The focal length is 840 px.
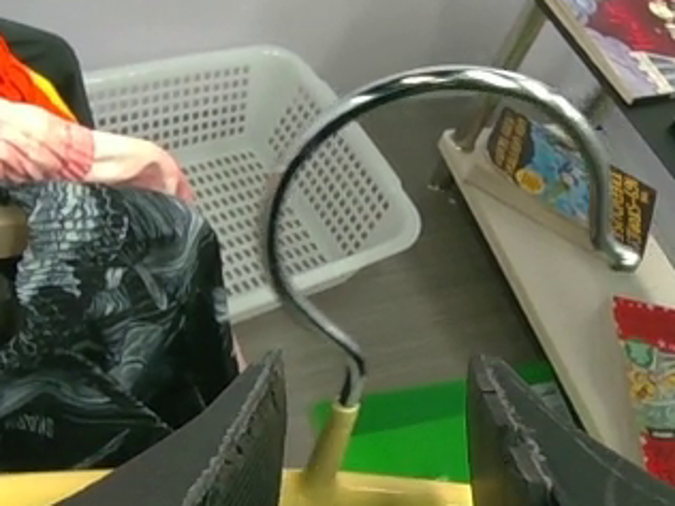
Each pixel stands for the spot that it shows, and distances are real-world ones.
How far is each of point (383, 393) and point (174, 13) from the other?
404 millimetres

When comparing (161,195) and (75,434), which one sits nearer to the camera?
(161,195)

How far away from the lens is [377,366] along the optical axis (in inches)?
30.46

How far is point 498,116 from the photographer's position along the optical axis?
909 millimetres

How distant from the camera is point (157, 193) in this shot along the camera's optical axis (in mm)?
279

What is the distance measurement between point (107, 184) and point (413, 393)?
0.537 metres

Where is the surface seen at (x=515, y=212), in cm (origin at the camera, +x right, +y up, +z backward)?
(18.5, 4.2, -85.5)

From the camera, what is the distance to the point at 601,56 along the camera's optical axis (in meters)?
0.538

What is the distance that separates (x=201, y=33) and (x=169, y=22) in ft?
0.115

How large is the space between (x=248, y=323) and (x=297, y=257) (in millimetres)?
91

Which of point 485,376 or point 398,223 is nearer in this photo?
point 485,376

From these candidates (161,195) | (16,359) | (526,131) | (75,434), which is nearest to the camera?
(16,359)

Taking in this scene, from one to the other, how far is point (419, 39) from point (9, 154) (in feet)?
2.496

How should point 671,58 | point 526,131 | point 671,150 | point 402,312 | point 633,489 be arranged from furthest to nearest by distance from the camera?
point 526,131
point 402,312
point 671,58
point 671,150
point 633,489

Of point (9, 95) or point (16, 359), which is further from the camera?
point (9, 95)

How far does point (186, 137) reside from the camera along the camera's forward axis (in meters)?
0.851

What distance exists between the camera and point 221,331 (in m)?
0.358

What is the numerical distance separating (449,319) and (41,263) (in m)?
0.629

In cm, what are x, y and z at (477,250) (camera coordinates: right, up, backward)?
(15.1, 0.2, -89.6)

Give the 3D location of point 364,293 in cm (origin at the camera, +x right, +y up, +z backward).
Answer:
(2.7, -4.0, -82.0)

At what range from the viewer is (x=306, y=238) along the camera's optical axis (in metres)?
0.831

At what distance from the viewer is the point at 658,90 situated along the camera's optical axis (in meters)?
0.533

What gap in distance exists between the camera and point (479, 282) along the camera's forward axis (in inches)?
34.20
